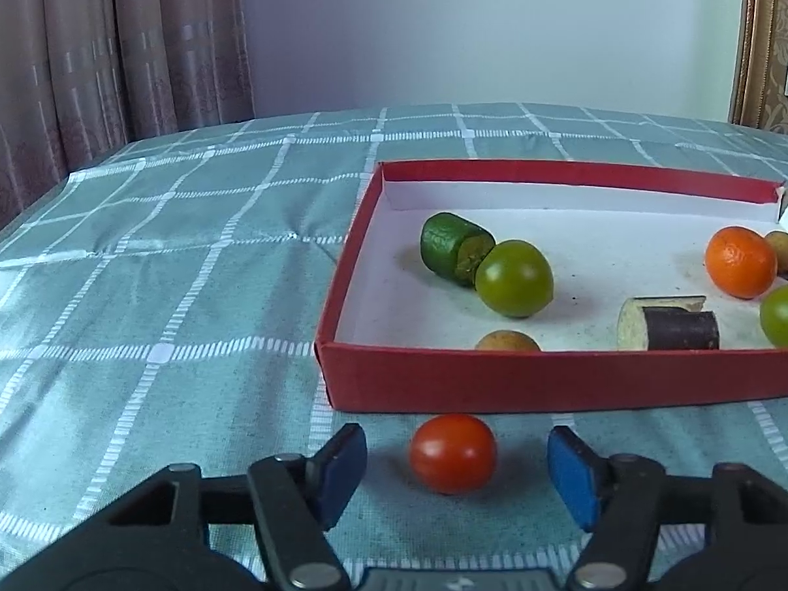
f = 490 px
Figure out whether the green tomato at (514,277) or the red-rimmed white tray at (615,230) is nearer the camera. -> I'd say the green tomato.
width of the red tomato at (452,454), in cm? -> Just about 2.7 cm.
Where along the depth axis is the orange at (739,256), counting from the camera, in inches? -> About 9.2 in.
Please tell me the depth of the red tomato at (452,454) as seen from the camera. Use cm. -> Roughly 14.5 cm.
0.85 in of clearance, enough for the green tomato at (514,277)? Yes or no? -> No.
